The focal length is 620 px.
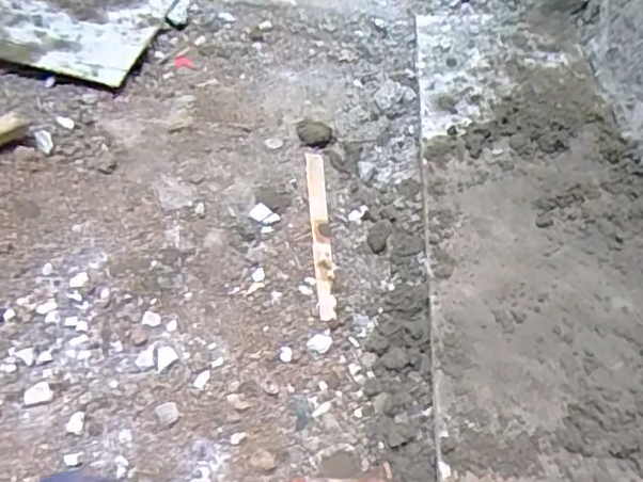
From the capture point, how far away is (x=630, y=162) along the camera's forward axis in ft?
3.04

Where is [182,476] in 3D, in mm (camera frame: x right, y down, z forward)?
(-153, 259, 679)

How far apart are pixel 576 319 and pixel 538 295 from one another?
51 mm

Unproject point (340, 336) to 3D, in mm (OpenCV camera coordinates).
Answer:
(24, 125, 806)

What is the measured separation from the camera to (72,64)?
107.5 cm

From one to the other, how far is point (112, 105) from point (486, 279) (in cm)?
68.8

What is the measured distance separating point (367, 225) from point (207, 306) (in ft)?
0.89

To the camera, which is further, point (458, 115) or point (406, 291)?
point (458, 115)

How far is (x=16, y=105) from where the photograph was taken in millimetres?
1051

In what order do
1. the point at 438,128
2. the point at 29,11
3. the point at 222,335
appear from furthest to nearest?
the point at 29,11 > the point at 438,128 > the point at 222,335

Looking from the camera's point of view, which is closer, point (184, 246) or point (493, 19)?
point (184, 246)

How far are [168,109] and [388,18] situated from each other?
1.686 ft

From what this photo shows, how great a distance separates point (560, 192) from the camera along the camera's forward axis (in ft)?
2.93

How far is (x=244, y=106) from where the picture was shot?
1090mm

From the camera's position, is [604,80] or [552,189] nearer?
[552,189]

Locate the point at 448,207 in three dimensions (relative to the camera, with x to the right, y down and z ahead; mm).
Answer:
(182, -48, 887)

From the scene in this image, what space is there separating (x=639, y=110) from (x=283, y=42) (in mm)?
653

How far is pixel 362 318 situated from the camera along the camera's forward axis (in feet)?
2.70

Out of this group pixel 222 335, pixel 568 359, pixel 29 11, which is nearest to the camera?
pixel 568 359

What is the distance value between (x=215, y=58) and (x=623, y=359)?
2.842 ft

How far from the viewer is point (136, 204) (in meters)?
0.91

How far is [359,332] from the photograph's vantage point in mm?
808

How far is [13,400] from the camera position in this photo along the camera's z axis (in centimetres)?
71.2
